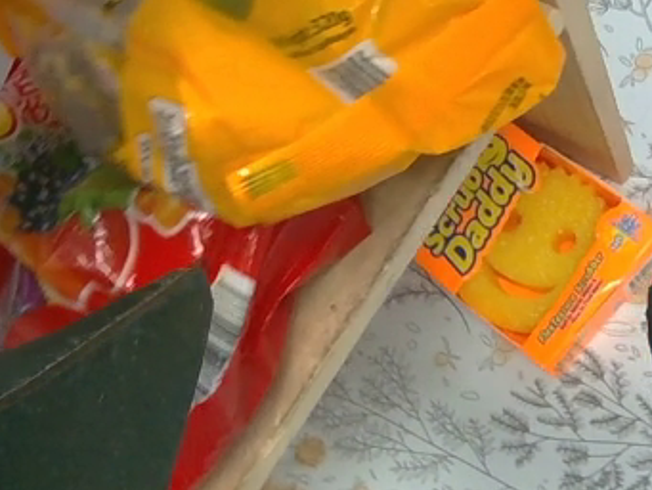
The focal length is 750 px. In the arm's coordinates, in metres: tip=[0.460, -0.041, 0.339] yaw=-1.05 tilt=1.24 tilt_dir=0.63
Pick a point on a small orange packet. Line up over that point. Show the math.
Small orange packet: pixel (534, 242)
Going straight down, the gripper lands at: (590, 410)
Error right in the image ≈ -0.023 m
Error up in the image ≈ 0.093 m
Image right, in the arm's axes = (cos(yaw), sin(yaw)) = (cos(-1.05), sin(-1.05)) = (0.498, -0.867)
Image up, in the arm's axes = (-sin(yaw), cos(yaw)) = (0.867, 0.498)
Move = error right × image right + error up × image up = -0.023 × (0.498, -0.867) + 0.093 × (0.867, 0.498) = (0.069, 0.066) m
Target = tip + move = (0.460, -0.041) + (0.069, 0.066) = (0.529, 0.025) m
Length of the move = √(0.069² + 0.066²) = 0.095 m
Lined up already (within 0.02 m)? 0.095 ≥ 0.02, so no
